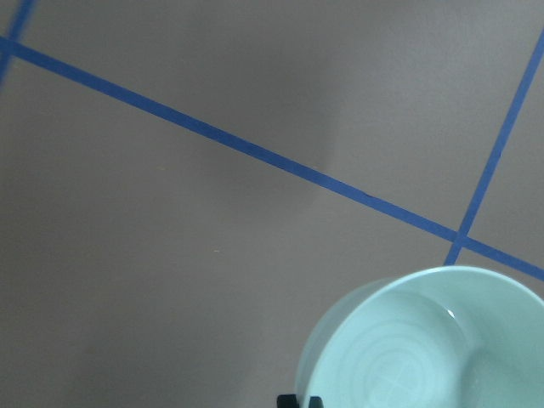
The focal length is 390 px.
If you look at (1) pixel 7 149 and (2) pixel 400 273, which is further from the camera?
(2) pixel 400 273

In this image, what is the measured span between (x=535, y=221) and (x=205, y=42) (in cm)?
32.0

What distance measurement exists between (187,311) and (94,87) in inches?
7.42

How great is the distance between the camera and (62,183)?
0.985 ft

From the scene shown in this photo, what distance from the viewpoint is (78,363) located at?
1.029ft

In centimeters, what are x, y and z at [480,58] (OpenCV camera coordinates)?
(17.4, -12.3, 32.9)

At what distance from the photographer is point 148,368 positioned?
32.1cm

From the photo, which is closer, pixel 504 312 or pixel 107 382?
pixel 504 312

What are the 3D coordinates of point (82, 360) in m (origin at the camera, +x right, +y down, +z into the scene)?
(-0.151, 0.124, 0.314)

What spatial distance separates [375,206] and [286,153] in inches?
3.44

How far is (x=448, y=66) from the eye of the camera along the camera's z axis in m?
0.33

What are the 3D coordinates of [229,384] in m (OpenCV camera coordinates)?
(-0.035, 0.150, 0.330)

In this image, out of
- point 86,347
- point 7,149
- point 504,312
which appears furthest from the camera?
point 86,347

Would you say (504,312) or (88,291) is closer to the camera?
(504,312)

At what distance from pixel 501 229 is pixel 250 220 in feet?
0.72

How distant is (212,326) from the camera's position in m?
0.32

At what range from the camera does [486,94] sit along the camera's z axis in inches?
13.08

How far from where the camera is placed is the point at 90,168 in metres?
0.30

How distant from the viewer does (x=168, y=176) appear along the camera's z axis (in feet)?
1.01

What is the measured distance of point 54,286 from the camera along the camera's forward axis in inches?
12.08

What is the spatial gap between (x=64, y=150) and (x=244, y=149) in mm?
136

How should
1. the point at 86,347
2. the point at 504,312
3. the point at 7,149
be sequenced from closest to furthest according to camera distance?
1. the point at 504,312
2. the point at 7,149
3. the point at 86,347

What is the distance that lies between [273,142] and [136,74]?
0.12 meters
